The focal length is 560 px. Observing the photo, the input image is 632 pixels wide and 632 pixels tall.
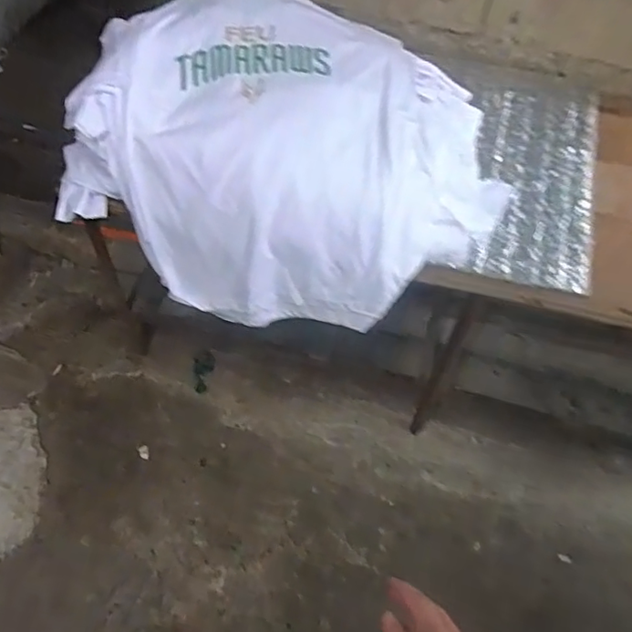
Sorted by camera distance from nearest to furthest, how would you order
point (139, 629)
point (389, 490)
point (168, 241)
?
point (168, 241) → point (139, 629) → point (389, 490)

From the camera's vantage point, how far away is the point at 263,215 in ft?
3.157

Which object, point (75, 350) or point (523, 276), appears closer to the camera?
point (523, 276)

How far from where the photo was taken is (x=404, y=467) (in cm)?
142.4

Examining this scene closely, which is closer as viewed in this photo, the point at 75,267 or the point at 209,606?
the point at 209,606

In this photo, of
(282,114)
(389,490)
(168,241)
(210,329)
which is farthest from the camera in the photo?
(210,329)

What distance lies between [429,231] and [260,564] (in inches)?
33.47

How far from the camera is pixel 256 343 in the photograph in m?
1.542

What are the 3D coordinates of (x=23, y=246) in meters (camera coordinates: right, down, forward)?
(-0.981, -0.224, 1.777)

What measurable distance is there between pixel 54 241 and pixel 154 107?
107.4cm

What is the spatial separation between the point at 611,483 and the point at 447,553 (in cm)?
44.2

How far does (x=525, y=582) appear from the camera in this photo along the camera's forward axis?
4.244 feet

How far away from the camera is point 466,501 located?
136.6 cm

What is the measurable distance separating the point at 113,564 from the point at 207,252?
78.8 centimetres

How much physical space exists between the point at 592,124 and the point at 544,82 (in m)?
0.169

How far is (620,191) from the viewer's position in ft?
3.713

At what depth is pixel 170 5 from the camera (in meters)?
1.040

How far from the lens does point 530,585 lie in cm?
129.1

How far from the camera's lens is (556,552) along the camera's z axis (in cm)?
138.0

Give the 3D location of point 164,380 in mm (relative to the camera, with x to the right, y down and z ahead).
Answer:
(-440, 188, 1540)

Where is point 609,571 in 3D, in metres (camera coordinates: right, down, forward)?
(0.660, 0.596, 1.355)

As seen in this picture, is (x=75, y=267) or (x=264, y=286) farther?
(x=75, y=267)

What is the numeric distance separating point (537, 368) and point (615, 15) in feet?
2.785
